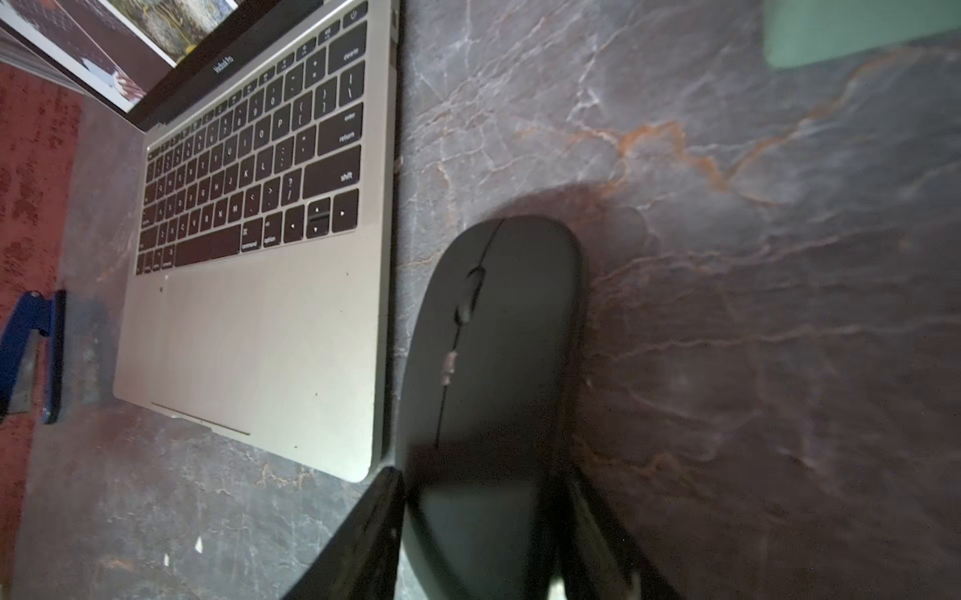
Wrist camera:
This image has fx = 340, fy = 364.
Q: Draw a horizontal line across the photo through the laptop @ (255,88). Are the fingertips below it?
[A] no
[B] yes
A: B
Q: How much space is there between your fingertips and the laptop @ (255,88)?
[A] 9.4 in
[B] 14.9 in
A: A
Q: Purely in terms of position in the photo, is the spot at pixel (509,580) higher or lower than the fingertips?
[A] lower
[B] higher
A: A
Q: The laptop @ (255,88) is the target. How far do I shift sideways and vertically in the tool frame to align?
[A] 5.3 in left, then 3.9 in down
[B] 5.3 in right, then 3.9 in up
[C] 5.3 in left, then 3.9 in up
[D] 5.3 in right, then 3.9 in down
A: C
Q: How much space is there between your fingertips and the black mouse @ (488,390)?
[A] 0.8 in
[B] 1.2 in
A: B
